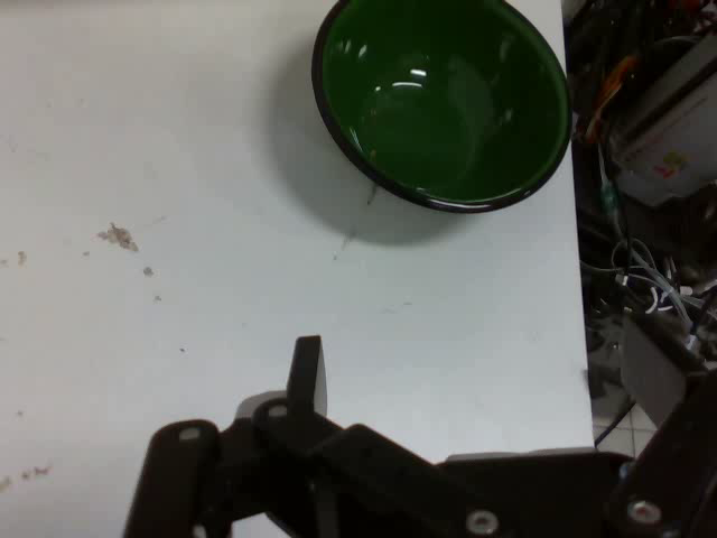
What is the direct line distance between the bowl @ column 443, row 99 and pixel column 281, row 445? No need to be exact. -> About 345 mm, straight-line.
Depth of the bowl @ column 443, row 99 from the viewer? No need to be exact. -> The depth is 431 mm.
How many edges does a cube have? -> Twelve edges
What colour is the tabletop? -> The tabletop is white.
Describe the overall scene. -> A robot gripper reaches in from the bottom of the view over a tabletop with some scuffs and marks, and a single piece of round dishware sits near the top. Past the table's right edge there is a clutter of cables and equipment.
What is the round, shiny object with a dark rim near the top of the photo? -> It is a bowl.
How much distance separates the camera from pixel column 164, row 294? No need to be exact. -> About 348 mm from the camera.
